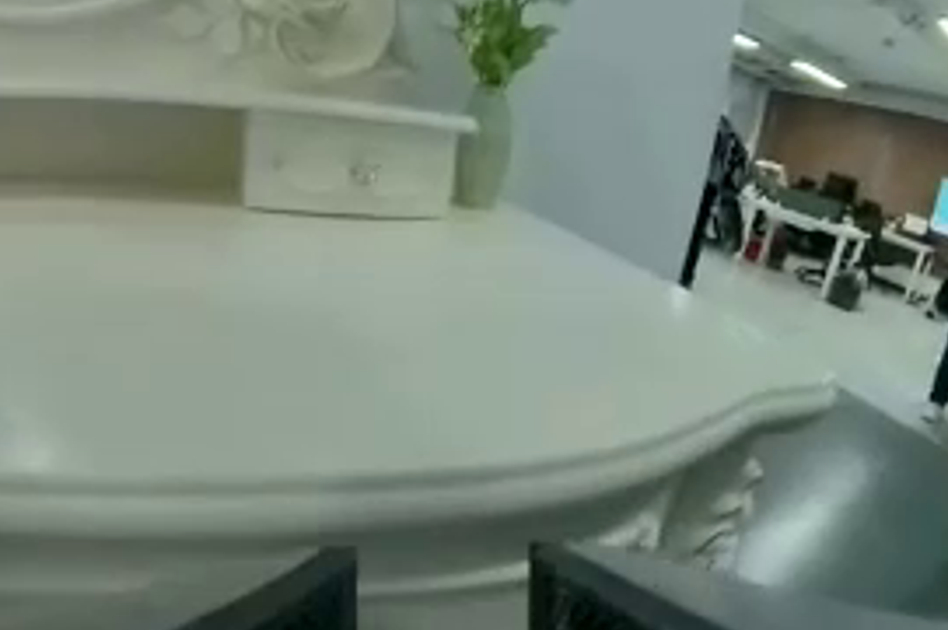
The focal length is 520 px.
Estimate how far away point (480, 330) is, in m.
0.255
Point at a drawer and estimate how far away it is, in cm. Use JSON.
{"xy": [302, 166], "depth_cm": 38.3}
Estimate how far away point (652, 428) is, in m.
0.189
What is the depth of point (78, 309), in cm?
20.6
